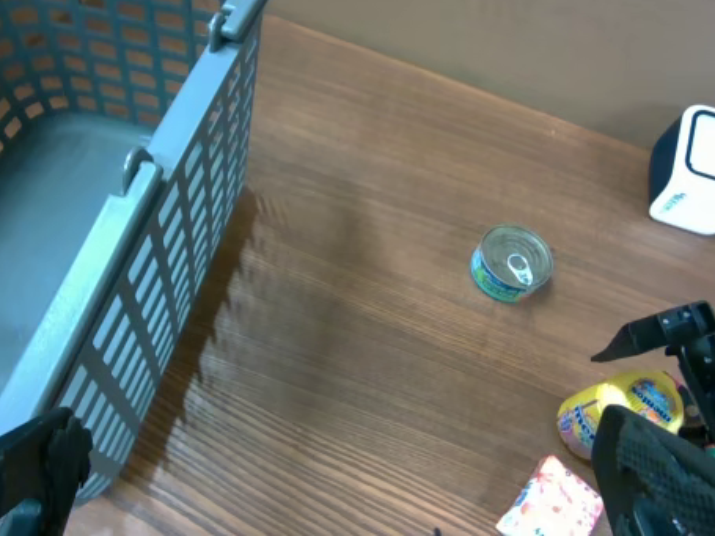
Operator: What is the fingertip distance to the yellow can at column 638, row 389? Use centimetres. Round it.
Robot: 37 centimetres
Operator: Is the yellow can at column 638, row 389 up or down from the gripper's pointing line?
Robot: down
